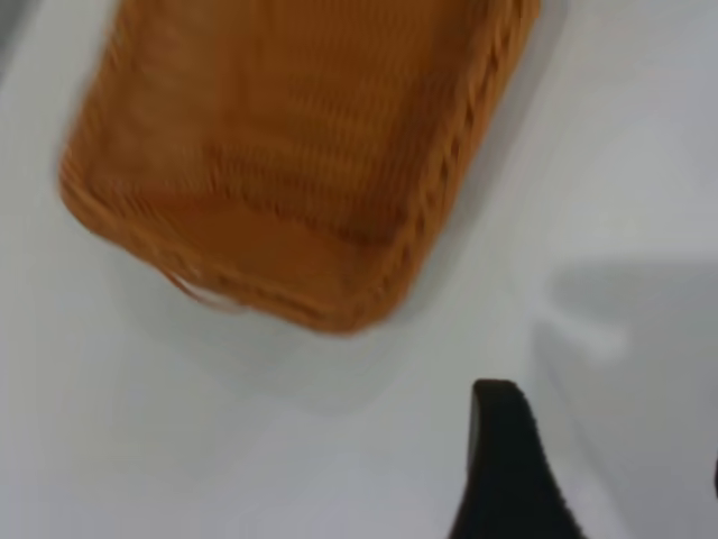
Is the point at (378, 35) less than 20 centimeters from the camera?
no

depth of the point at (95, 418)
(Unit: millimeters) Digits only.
463

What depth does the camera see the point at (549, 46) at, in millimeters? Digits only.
338

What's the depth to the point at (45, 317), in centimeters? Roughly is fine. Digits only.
48

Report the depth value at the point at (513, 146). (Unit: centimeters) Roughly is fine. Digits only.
35

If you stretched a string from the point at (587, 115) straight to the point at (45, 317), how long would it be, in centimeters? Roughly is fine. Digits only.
37

